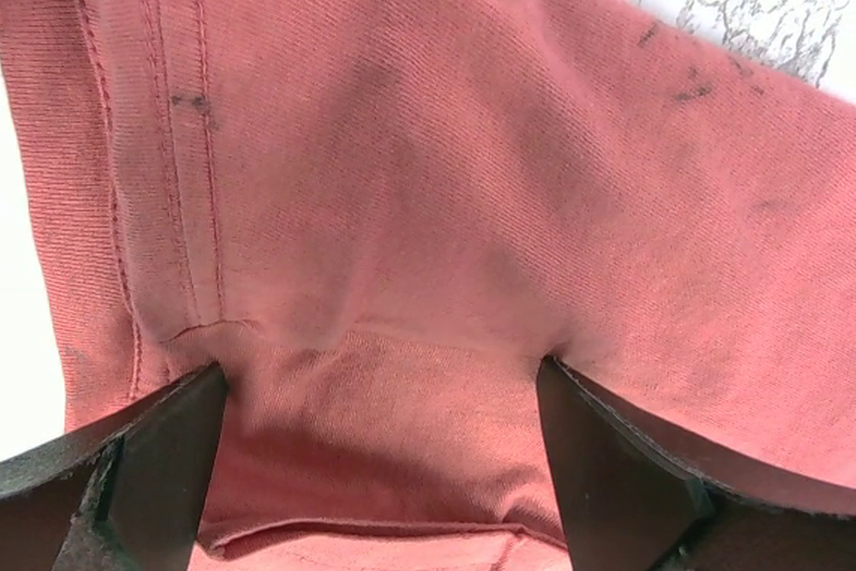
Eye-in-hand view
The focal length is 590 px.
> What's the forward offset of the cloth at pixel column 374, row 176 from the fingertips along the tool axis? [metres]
0.014 m
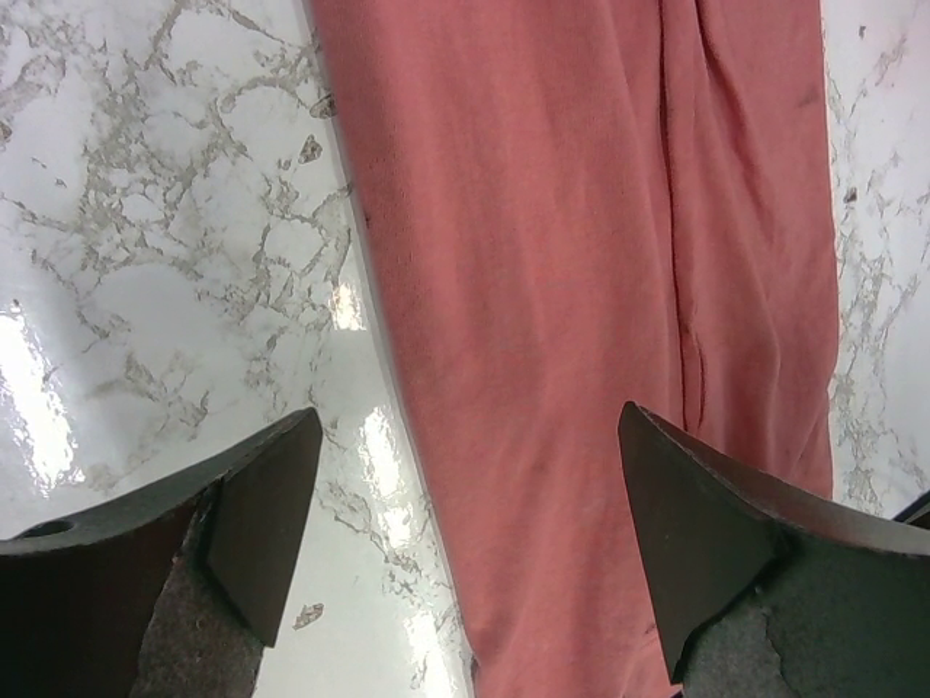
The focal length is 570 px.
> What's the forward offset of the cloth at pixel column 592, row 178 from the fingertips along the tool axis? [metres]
0.110 m
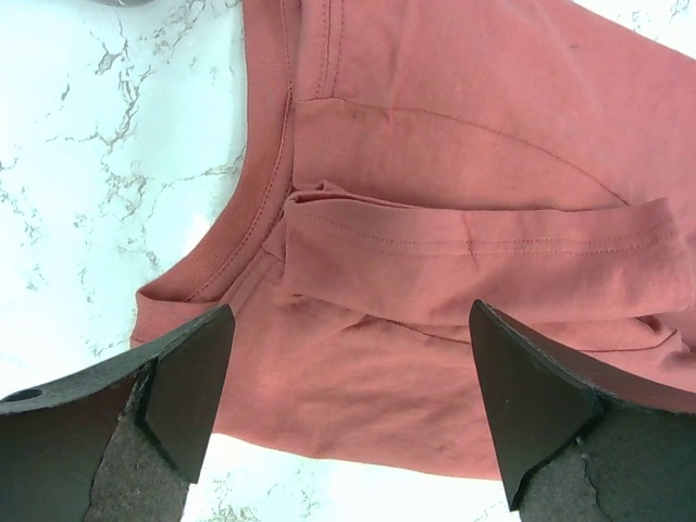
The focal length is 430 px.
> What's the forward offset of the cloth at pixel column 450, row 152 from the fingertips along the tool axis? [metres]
0.092 m
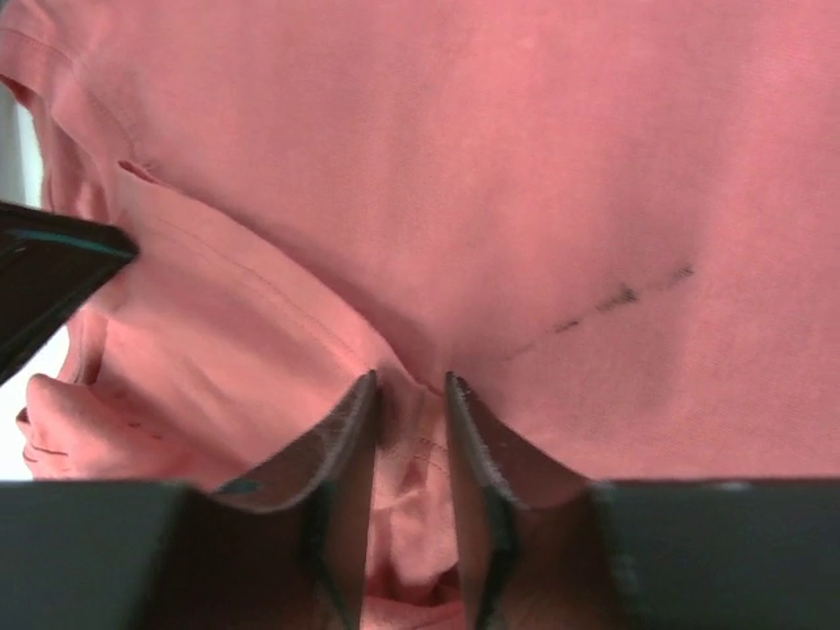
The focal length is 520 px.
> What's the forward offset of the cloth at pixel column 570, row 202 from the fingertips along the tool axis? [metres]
0.024 m
